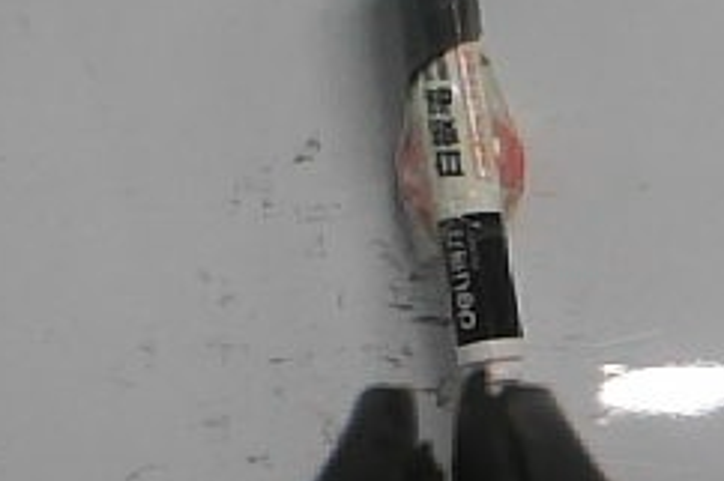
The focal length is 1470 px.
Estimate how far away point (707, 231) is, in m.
0.342
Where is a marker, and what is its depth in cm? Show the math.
Position in the image: (456, 162)
Endpoints: (403, 136), (509, 118)
Span in the image = sqrt((509 - 403)**2 + (136 - 118)**2) = 108 px
Real span ~ 2.4 cm
Distance = focal length * real span / span in the image = 1470 * 2.4 / 108 = 32.7 cm
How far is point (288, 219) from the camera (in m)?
0.344
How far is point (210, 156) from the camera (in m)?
0.348
